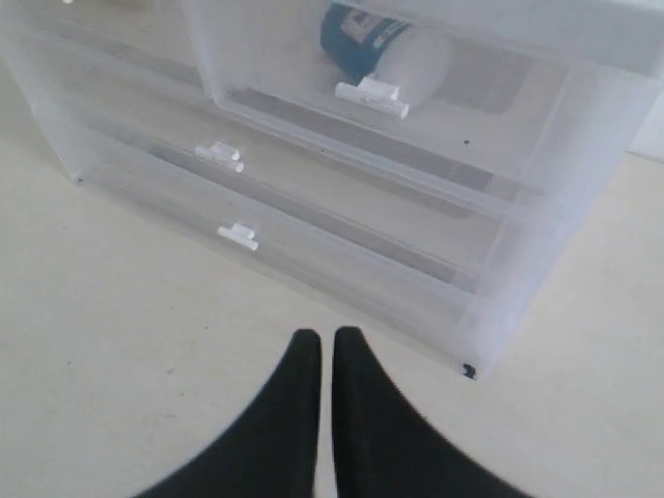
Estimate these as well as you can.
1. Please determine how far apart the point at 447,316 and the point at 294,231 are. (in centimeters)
10.5
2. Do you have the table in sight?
Yes
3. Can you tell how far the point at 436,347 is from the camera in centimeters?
32.7
